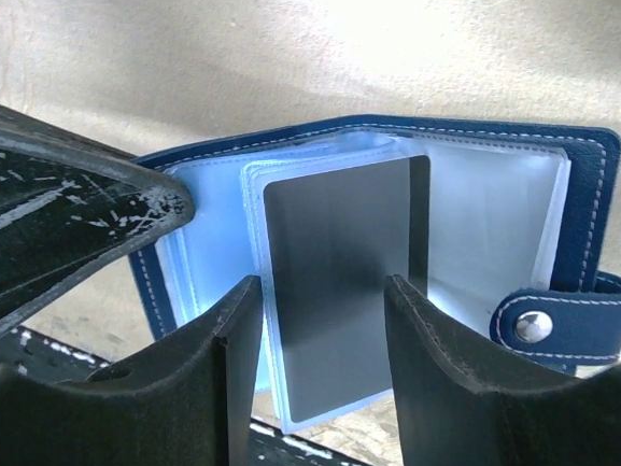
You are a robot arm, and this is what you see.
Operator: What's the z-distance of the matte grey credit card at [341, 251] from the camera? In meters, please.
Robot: roughly 0.147 m
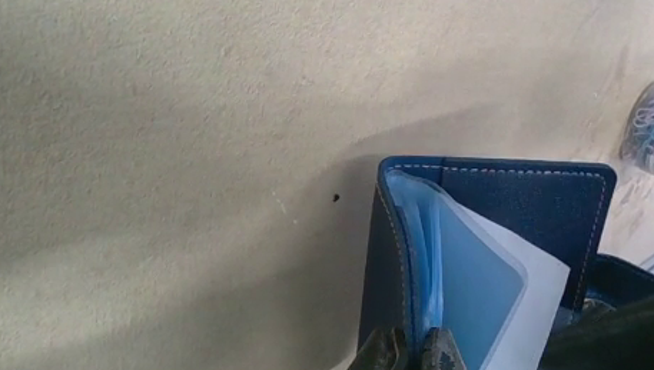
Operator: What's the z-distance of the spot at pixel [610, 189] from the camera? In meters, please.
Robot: roughly 0.188 m
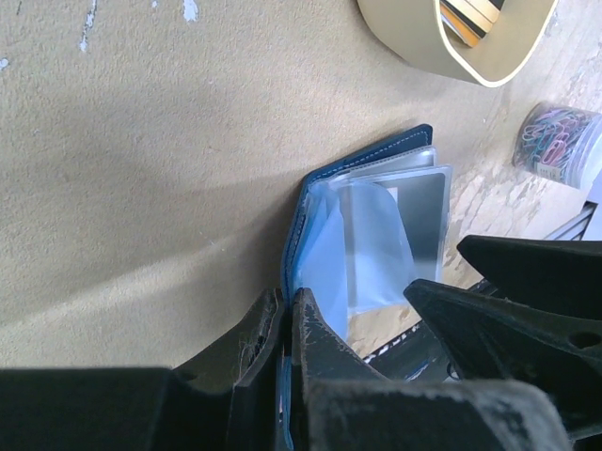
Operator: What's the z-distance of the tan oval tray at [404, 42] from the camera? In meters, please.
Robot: roughly 0.162 m
